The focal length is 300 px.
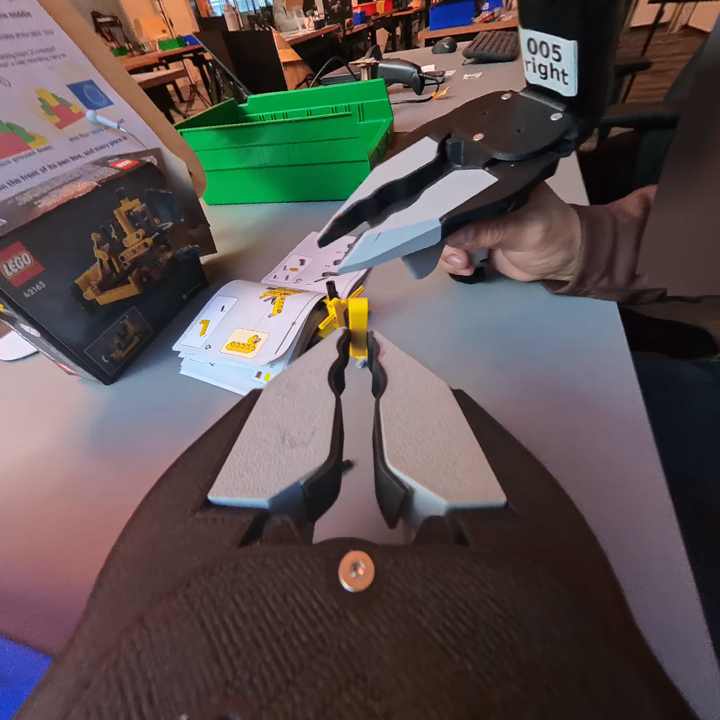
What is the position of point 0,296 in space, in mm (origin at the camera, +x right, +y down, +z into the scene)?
(-213, -37, 179)

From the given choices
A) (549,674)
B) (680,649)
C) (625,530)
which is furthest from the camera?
(625,530)

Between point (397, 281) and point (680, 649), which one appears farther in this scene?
point (397, 281)

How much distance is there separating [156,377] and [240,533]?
0.244 metres

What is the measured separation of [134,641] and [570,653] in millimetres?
61

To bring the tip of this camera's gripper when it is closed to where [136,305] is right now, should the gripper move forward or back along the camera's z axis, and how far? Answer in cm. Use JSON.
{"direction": "forward", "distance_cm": 10.9}

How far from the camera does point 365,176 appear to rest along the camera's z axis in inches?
15.94

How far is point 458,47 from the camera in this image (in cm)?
113.8

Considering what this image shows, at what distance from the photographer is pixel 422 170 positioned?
0.192 m

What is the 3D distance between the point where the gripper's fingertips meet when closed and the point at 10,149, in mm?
342

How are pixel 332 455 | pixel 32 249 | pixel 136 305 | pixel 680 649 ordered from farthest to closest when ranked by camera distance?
1. pixel 136 305
2. pixel 32 249
3. pixel 680 649
4. pixel 332 455

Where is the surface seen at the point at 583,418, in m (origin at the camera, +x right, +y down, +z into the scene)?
(0.136, 0.036, 0.184)

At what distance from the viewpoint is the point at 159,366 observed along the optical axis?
0.260m

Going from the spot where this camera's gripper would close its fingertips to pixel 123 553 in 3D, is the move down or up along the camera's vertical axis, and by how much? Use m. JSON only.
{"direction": "down", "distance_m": 0.050}

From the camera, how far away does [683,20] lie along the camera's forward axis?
4.405 metres

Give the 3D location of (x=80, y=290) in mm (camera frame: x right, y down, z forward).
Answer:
(-200, -50, 216)

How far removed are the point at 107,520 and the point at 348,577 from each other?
0.671ft

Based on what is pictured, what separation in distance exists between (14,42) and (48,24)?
0.152 feet

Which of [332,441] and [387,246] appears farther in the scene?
[387,246]

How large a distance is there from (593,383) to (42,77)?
0.525m

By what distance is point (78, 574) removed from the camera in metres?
0.163

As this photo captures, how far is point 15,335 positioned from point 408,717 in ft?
1.482

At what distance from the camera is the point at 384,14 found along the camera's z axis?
4.078 meters

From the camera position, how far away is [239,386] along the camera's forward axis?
231 mm

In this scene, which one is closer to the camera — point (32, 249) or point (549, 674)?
point (549, 674)

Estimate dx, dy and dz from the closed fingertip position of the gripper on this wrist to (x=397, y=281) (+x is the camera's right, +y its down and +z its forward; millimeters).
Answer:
(38, -63, 146)

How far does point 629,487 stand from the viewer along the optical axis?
15.6 cm
